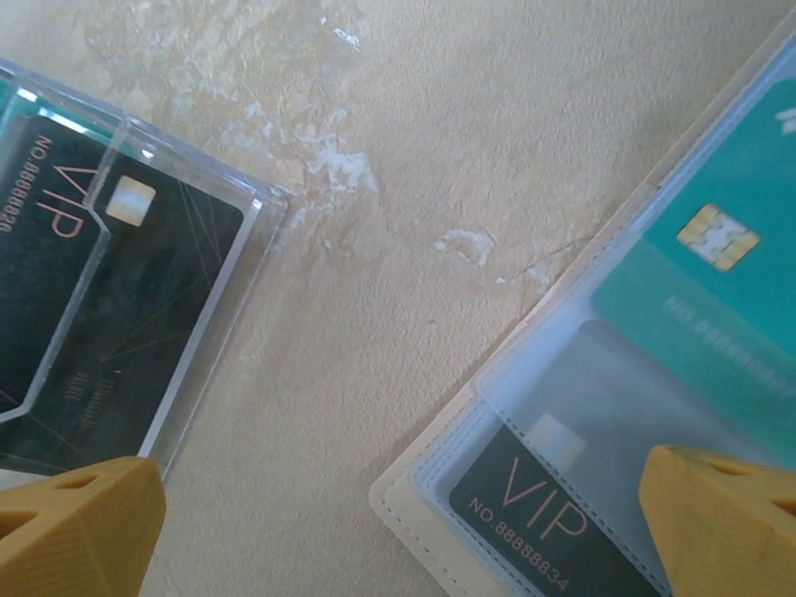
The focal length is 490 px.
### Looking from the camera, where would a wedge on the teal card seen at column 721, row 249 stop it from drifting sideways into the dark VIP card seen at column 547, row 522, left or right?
Left

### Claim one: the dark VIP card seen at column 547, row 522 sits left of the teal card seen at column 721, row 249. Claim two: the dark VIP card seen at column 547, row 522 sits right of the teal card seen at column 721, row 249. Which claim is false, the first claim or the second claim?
The second claim

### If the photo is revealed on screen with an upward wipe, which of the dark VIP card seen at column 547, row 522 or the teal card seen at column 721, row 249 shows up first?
The dark VIP card

